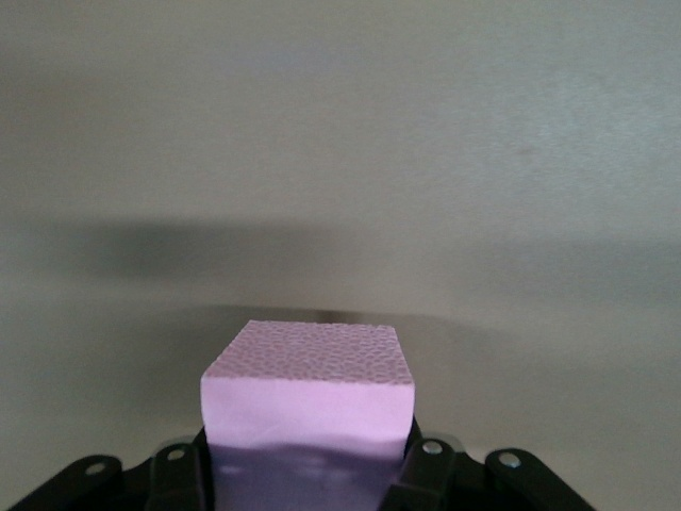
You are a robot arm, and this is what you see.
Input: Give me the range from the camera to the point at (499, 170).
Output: Roughly 19.9cm
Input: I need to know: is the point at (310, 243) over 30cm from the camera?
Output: No
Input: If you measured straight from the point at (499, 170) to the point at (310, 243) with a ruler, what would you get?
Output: Roughly 10.0cm
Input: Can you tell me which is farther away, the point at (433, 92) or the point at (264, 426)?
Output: The point at (433, 92)
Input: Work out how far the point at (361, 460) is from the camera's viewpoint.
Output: Roughly 11.8cm
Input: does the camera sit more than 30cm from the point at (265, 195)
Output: No
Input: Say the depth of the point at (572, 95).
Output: Roughly 19.1cm
